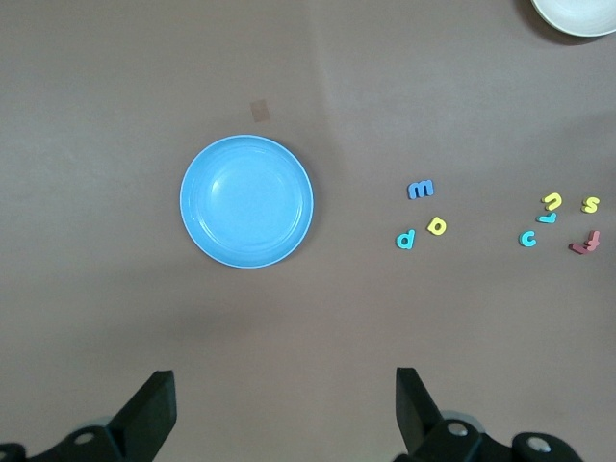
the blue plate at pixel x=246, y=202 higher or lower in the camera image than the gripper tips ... higher
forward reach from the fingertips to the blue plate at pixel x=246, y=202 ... 412 millimetres
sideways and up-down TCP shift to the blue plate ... 88 millimetres to the left, then 76 millimetres up
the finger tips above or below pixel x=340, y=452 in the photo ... above
